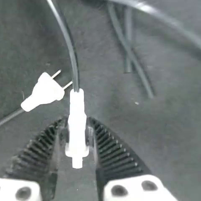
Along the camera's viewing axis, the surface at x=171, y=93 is 6.5 in out.
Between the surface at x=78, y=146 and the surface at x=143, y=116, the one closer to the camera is the surface at x=78, y=146.
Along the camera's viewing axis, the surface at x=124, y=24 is 5.4 in out.
